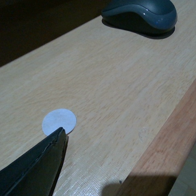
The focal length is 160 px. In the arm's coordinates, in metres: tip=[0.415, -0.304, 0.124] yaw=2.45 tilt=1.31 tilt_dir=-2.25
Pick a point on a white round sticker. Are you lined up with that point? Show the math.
White round sticker: at (59, 121)
Going straight down, the gripper lands at: (129, 142)
Gap right in the picture: about -0.050 m
Gap up in the picture: about 0.015 m
Picture right, in the arm's axes = (cos(yaw), sin(yaw)) = (cos(2.45), sin(2.45)) = (-0.770, 0.638)
Picture up, in the arm's axes = (-sin(yaw), cos(yaw)) = (-0.638, -0.770)
Move = gap right * picture right + gap up * picture up = -0.050 * (-0.770, 0.638) + 0.015 * (-0.638, -0.770) = (0.029, -0.043) m
Goal = tip + move = (0.415, -0.304) + (0.029, -0.043) = (0.444, -0.347) m
Distance to move = sqrt(0.029^2 + (-0.043)^2) = 0.052 m
Lined up (within 0.02 m)? 0.052 >= 0.02, so no
